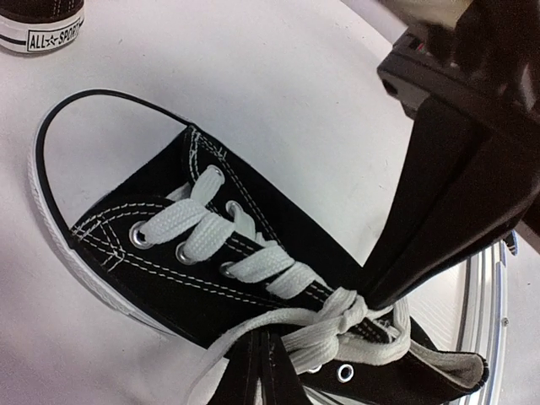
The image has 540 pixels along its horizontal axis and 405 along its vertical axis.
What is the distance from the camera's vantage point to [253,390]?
0.06 m

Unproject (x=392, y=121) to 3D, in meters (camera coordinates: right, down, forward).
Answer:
(0.149, -0.087, 0.299)

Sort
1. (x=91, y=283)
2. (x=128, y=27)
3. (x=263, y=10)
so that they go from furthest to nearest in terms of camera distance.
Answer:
(x=263, y=10), (x=128, y=27), (x=91, y=283)

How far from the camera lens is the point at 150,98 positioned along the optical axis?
16.0cm

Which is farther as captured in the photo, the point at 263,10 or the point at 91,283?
the point at 263,10

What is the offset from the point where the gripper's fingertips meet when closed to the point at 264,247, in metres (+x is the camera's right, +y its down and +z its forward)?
(0.000, -0.033, 0.013)

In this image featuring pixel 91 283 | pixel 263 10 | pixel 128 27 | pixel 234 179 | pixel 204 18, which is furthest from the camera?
pixel 263 10

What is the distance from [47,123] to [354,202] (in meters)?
0.19

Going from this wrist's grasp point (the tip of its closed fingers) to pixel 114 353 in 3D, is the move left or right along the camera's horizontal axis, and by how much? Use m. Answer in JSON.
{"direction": "left", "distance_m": 0.062}

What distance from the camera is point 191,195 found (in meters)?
0.10

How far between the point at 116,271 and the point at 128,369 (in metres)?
0.05

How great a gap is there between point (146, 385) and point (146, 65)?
185 millimetres

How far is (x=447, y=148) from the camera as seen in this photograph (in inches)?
2.88

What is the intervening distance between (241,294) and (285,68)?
20.8cm

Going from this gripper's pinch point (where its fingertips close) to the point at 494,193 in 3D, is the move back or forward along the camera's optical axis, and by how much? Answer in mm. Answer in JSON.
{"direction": "back", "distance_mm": 33}

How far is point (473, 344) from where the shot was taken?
19.0 cm

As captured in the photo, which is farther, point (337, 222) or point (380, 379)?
point (337, 222)

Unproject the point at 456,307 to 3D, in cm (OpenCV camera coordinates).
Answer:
(18.2, 10.4, 21.5)

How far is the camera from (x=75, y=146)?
8.9cm

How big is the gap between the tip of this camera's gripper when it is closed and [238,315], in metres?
0.01

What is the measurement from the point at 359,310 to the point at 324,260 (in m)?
0.04

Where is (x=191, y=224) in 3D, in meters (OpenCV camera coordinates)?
(-0.024, 0.009, 0.095)

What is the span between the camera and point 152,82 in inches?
6.52

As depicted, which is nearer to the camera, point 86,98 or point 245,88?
point 86,98

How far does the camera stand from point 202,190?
0.10 meters

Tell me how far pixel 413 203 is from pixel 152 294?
9.0 cm

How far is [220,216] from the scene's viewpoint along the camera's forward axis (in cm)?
10.0
